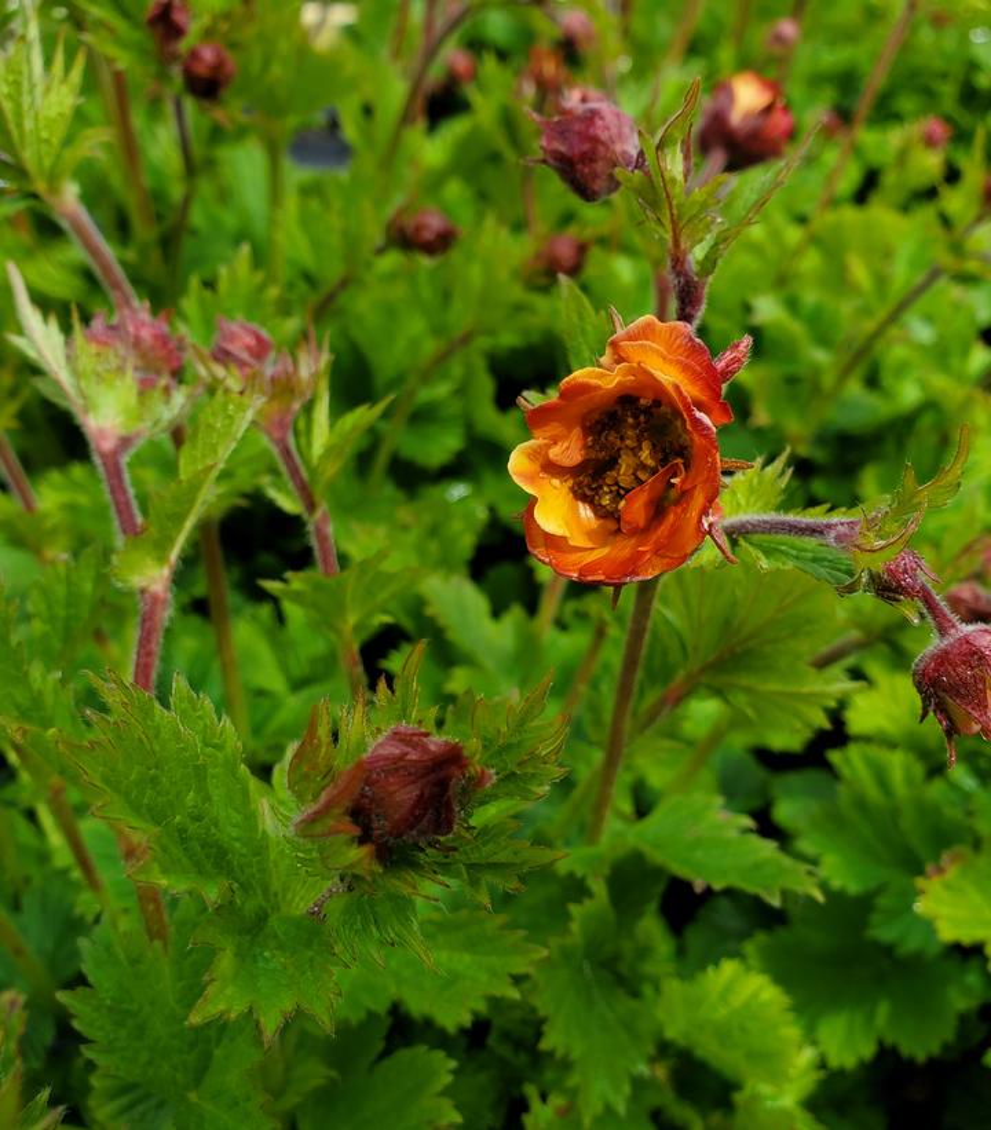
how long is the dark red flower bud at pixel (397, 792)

2.0 centimeters

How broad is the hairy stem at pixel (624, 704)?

0.3 centimeters

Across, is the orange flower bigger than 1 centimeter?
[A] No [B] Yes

B

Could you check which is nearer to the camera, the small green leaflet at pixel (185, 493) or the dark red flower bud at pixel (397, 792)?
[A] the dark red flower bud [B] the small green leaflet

A

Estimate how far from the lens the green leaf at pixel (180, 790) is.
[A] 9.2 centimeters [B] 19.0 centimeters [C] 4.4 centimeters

B

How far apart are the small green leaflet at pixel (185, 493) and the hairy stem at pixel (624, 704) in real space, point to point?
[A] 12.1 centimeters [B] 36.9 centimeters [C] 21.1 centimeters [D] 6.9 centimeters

D

